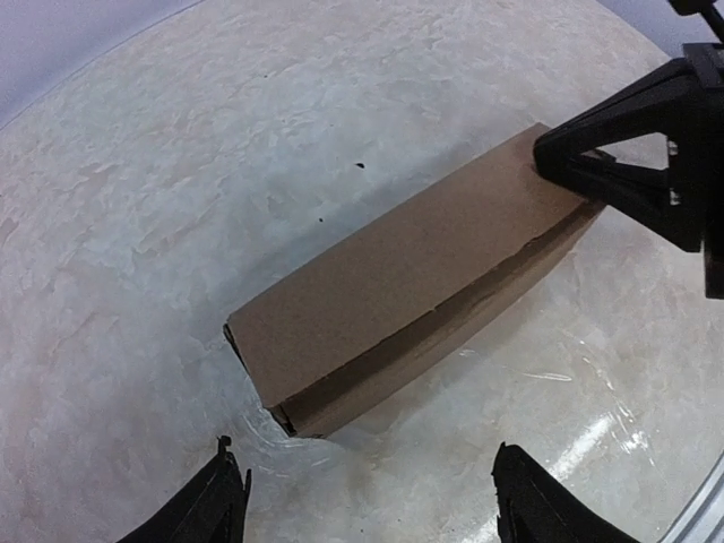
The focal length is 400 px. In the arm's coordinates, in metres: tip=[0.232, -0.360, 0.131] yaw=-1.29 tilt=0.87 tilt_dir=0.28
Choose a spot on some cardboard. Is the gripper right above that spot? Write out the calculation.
Cardboard: at (347, 328)
Spot straight below the gripper: (368, 453)
Offset right in the picture ≈ -0.005 m
Offset up in the picture ≈ 0.046 m
Picture right, in the arm's axes = (cos(yaw), sin(yaw)) = (cos(-1.29), sin(-1.29)) = (0.277, -0.961)
Picture up, in the arm's axes = (-sin(yaw), cos(yaw)) = (0.961, 0.277)
Move = offset right × picture right + offset up × picture up = -0.005 × (0.277, -0.961) + 0.046 × (0.961, 0.277) = (0.043, 0.018) m
Goal = tip + move = (0.232, -0.360) + (0.043, 0.018) = (0.275, -0.342) m
Length of the move = √(0.043² + 0.018²) = 0.047 m
Lined up (within 0.02 m)? 0.047 ≥ 0.02, so no
